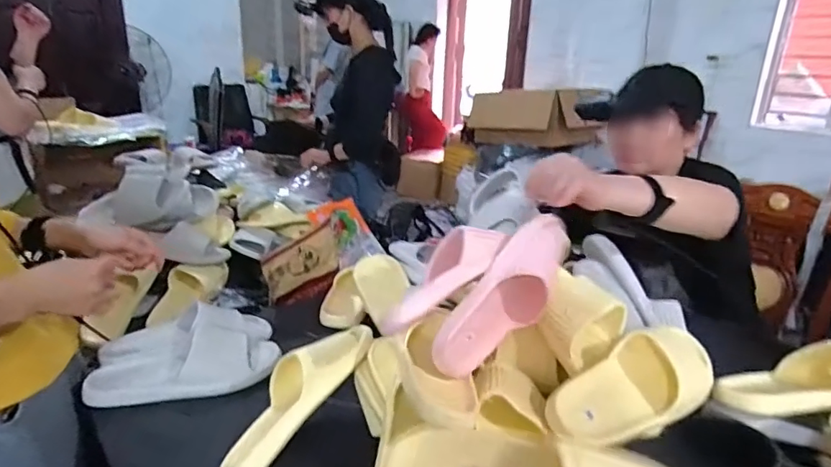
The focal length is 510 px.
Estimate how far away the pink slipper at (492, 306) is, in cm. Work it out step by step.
Edge pixels: (561, 222), (442, 373)
True size parallel to the image plane ≈ 23.0 cm
Size in pixels = √((561 − 442)² + (373 − 222)²) = 192 px
Distance from the camera = focal length × true size / size in pixels = 510 × 23.0 / 192 = 61.1 cm
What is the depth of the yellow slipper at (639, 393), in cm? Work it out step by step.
Edge pixels: (565, 438), (695, 338)
True size parallel to the image plane ≈ 19.1 cm
Size in pixels = √((695 − 565)² + (438 − 338)²) = 164 px
Distance from the camera = focal length × true size / size in pixels = 510 × 19.1 / 164 = 59.4 cm
